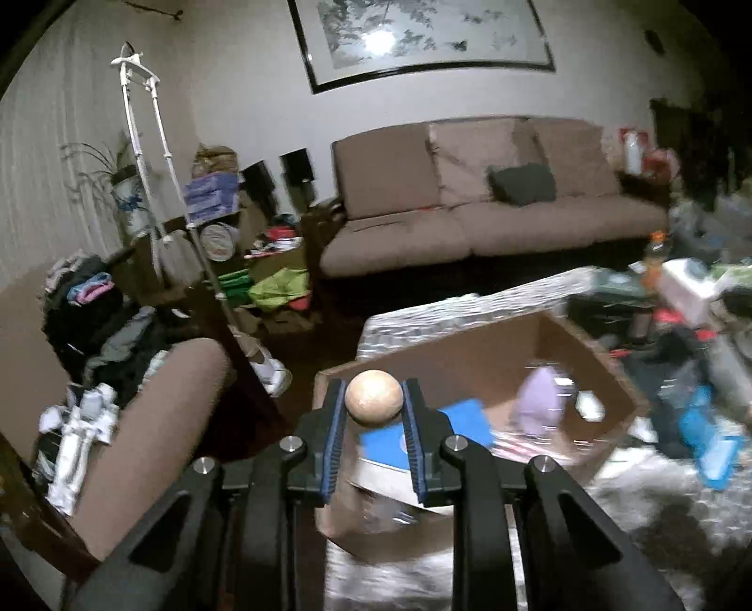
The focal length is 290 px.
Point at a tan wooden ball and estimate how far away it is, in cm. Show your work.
Pixel: (374, 397)
Edges: (344, 398), (403, 398)
Apparent size = 403 − 344 = 59 px
Physical size ≈ 2.3 cm
Distance = focal length × physical size / apparent size = 290 × 2.3 / 59 = 11.3 cm
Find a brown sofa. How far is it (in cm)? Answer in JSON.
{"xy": [470, 202], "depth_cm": 138.7}
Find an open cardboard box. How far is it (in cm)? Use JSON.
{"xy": [475, 346], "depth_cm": 32.9}
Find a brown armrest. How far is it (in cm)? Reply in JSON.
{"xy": [155, 423], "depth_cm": 47.9}
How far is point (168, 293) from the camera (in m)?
0.73
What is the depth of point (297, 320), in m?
1.44
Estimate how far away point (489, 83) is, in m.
1.30
